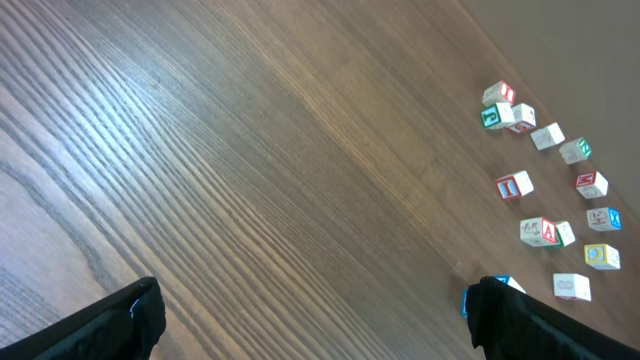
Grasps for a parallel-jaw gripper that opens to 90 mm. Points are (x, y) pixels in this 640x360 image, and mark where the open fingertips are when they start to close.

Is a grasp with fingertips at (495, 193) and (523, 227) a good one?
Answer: No

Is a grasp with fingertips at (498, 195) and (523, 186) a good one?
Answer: Yes

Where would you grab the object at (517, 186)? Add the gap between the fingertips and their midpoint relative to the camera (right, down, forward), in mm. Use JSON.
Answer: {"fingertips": [[495, 168], [523, 201]], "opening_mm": 63, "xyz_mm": [262, 6, 450]}

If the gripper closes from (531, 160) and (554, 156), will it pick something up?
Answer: No

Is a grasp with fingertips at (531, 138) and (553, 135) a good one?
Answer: Yes

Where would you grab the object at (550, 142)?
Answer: [[532, 119], [555, 153]]

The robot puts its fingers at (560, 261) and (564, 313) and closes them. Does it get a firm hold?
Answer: Yes

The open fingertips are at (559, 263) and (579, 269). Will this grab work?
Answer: No

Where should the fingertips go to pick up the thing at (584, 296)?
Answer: [[562, 267], [565, 307]]

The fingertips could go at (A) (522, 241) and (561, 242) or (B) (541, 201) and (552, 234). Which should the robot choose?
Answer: A

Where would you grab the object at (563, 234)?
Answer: [[539, 254], [542, 216]]

